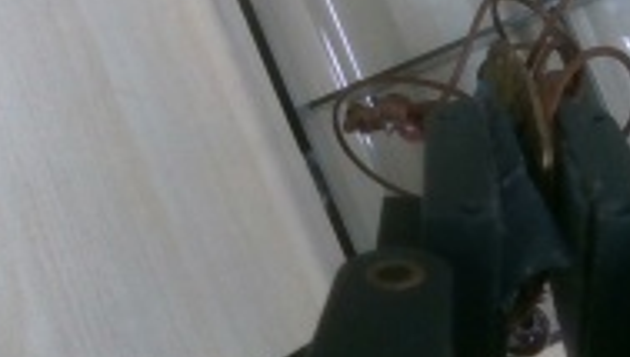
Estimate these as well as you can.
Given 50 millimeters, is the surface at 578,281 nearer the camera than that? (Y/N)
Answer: N.
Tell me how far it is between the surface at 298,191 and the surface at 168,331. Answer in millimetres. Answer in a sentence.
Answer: They're about 48 millimeters apart.
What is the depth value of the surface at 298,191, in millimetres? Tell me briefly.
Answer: About 188 millimeters.
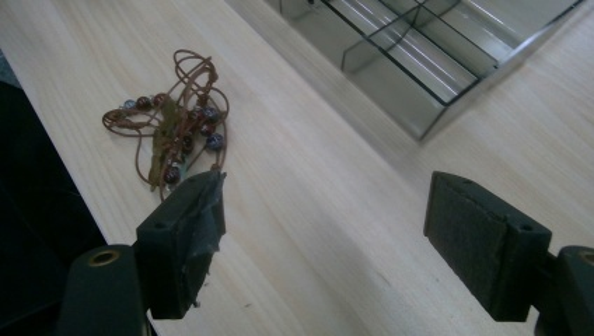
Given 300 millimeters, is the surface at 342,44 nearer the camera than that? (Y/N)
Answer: Y.
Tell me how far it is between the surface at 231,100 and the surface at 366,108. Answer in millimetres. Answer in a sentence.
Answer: They're about 81 millimeters apart.
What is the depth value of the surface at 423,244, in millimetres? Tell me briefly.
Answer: About 151 millimeters.
